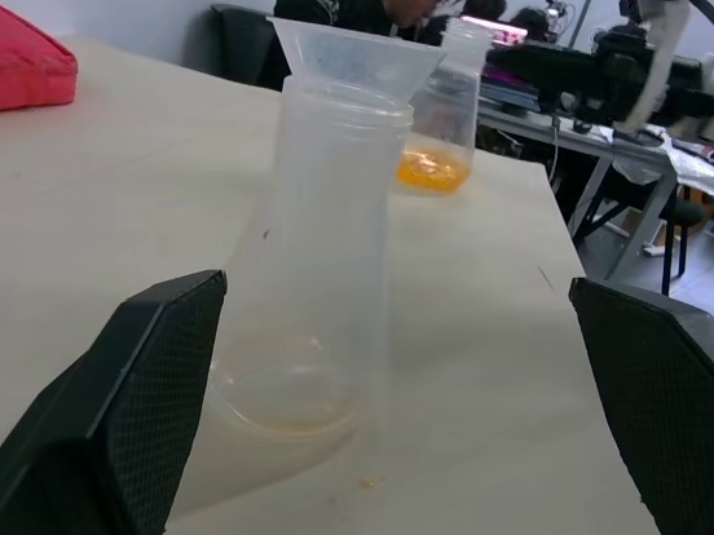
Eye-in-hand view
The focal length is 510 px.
(1) Quick check: how far is the point at x=596, y=65 from the point at x=369, y=427, in centimeters? No need to be exact. Tell me briefly.
Solution: About 26 cm apart.
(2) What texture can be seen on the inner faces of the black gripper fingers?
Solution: They have a fine grid-like texture of small raised bumps.
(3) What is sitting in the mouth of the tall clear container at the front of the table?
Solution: A clear funnel
(4) Estimate, in the real 3D scene, the distance from the point at x=197, y=354 to the orange liquid seen at x=433, y=171. [centimeters] No need to be exact. Answer in a sentence.
Solution: It comes to 41 cm.
(5) Are the camera and the orange liquid seen at x=433, y=171 separated by more than 90 cm? True or false?
Solution: False
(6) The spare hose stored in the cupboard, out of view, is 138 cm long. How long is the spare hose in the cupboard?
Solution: 138 cm
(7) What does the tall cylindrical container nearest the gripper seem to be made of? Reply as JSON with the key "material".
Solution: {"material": "plastic"}
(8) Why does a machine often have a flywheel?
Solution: A flywheel stores rotational energy and helps keep the machine's speed steady.
